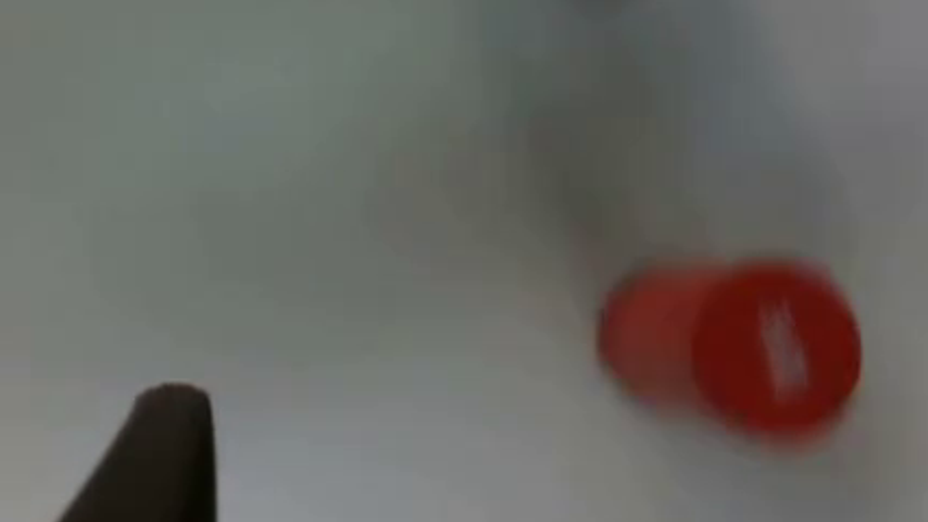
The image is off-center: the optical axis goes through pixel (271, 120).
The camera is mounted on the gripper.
- Give the position of the red cylinder in the camera frame (x right, y down, z forward), in millimeters.
= 78, 36, 218
